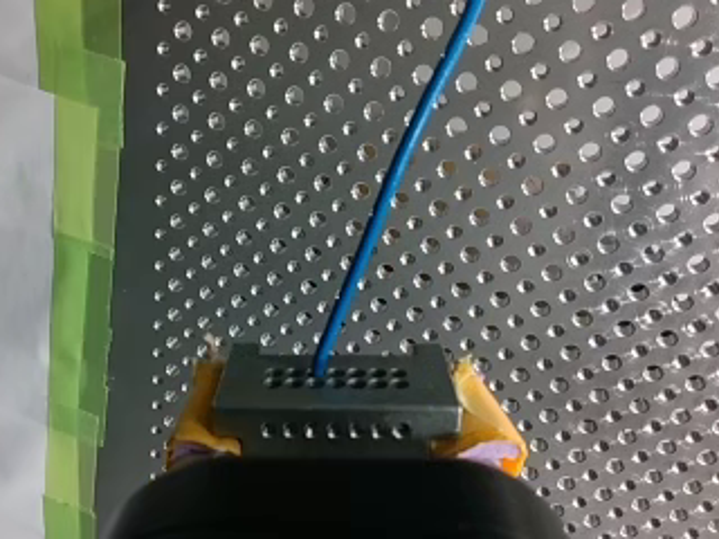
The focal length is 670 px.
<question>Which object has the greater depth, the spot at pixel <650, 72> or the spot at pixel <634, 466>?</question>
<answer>The spot at pixel <634, 466> is farther.</answer>
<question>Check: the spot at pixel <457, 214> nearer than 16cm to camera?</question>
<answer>No.</answer>
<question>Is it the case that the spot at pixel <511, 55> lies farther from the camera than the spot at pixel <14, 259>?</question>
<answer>No.</answer>
